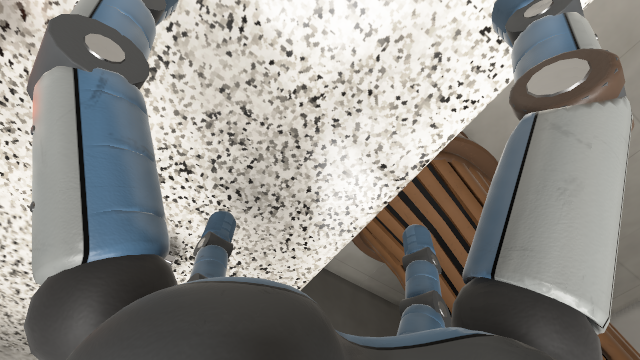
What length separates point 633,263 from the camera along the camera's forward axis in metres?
1.534

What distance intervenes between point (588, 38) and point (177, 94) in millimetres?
233

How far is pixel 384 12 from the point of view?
186 millimetres

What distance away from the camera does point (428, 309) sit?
0.148 metres

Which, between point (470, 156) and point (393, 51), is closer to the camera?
point (393, 51)

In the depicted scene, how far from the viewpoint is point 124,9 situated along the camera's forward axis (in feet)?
0.272

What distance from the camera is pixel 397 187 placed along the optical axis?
0.255 meters

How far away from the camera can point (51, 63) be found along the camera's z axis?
64 millimetres

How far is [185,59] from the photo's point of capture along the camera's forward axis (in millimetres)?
201

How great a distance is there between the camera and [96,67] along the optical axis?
0.217ft

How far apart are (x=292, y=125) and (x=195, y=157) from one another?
0.092 m

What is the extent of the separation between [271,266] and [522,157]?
0.928 feet

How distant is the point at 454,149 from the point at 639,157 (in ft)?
3.367

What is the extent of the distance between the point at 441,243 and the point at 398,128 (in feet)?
2.308

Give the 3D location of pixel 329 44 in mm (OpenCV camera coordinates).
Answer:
(7, -97, 196)

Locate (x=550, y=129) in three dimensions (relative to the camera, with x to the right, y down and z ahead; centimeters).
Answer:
(5.2, -1.1, 6.2)

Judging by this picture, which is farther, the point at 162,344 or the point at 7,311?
the point at 7,311

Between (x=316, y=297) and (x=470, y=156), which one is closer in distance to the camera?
(x=470, y=156)

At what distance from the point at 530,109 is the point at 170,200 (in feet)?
0.915

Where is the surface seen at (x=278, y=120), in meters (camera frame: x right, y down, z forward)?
(-0.034, -0.049, 0.224)

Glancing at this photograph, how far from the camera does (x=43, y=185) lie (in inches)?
2.07

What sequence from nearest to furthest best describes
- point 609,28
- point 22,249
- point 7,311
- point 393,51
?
point 393,51
point 22,249
point 7,311
point 609,28

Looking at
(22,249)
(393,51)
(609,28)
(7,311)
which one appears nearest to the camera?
(393,51)
